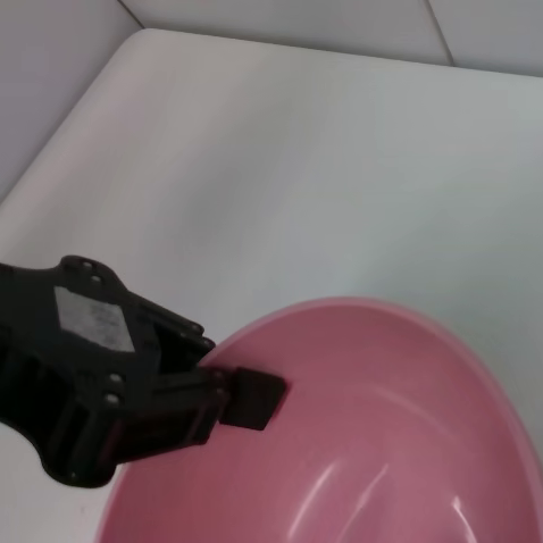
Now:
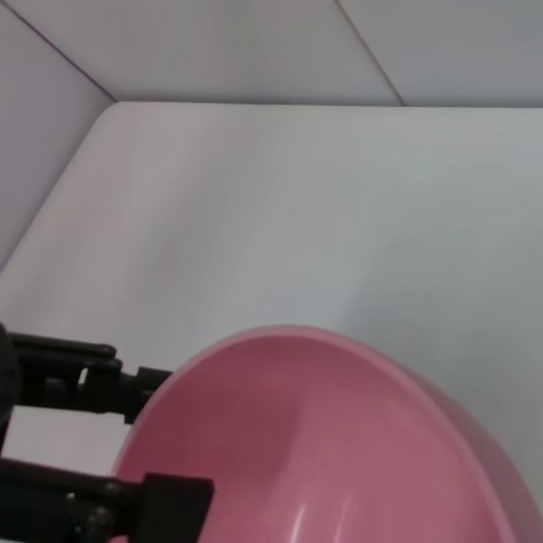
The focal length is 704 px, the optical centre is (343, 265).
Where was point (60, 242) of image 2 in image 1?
[76, 168]
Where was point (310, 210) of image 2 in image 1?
[346, 164]
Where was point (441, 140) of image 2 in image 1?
[491, 106]
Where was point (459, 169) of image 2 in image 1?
[508, 139]
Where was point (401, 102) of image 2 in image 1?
[451, 62]
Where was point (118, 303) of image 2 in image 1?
[134, 238]
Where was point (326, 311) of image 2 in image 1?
[354, 270]
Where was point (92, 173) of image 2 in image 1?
[114, 100]
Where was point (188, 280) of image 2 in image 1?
[210, 222]
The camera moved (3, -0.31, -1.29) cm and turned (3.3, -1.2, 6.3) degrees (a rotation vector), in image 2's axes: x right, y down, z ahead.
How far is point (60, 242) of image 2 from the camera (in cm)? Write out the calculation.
Same point in image 1: (76, 168)
Lens distortion: small
Corrected for the turn = (76, 168) rotated by (-3.3, 1.2, -6.3) degrees = (87, 238)
Shift in x = 87 - 60 = 27 px
Pixels from centre = 87 - 343 = -256 px
Depth = (focal length * move right - pixels from centre * move ahead) / shift = (704 * 3 - (-256) * (-1.29)) / 27 = (2112 - 330.24) / 27 = 1781.76 / 27 = 66.0 cm
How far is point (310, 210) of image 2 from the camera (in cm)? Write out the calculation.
Same point in image 1: (346, 164)
Lens distortion: small
Corrected for the turn = (346, 164) rotated by (-3.3, 1.2, -6.3) degrees = (352, 204)
Shift in x = 352 - 310 = 42 px
Pixels from centre = 352 - 343 = 9 px
Depth = (focal length * move right - pixels from centre * move ahead) / shift = (704 * 3 - 9 * (-1.29)) / 42 = (2112 - (-11.61)) / 42 = 2123.61 / 42 = 50.6 cm
